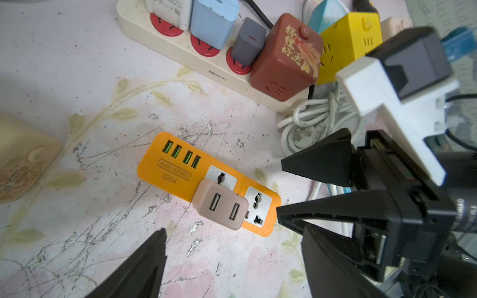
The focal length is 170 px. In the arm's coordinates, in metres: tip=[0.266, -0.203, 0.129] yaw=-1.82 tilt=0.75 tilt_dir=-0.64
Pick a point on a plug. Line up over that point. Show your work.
Plug: at (220, 203)
Spot straight below the gripper: (218, 224)
Gap right in the picture ≈ 0.000 m
Gap up in the picture ≈ 0.015 m
Picture right, in the arm's axes = (cos(yaw), sin(yaw)) = (cos(-1.82), sin(-1.82)) = (-0.247, -0.969)
Picture up, in the arm's axes = (-sin(yaw), cos(yaw)) = (0.969, -0.247)
Move = gap right · picture right + gap up · picture up = 0.000 · (-0.247, -0.969) + 0.015 · (0.969, -0.247) = (0.015, -0.004) m
New position = tip + move = (0.266, -0.203) + (0.015, -0.004) = (0.281, -0.207) m
Length of the move = √(0.015² + (-0.004)²) = 0.016 m
Already lined up (within 0.02 m)? 0.016 < 0.02, so yes
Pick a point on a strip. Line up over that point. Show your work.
Strip: at (178, 165)
Spot straight below the gripper: (218, 224)
Gap right in the picture ≈ -0.032 m
Gap up in the picture ≈ 0.046 m
Picture right, in the arm's axes = (cos(yaw), sin(yaw)) = (cos(-1.82), sin(-1.82)) = (-0.247, -0.969)
Picture up, in the arm's axes = (-sin(yaw), cos(yaw)) = (0.969, -0.247)
Move = gap right · picture right + gap up · picture up = -0.032 · (-0.247, -0.969) + 0.046 · (0.969, -0.247) = (0.052, 0.020) m
New position = tip + move = (0.266, -0.203) + (0.052, 0.020) = (0.318, -0.183) m
Length of the move = √(0.052² + 0.020²) = 0.056 m
Already lined up (within 0.02 m)? 0.056 ≥ 0.02, so no
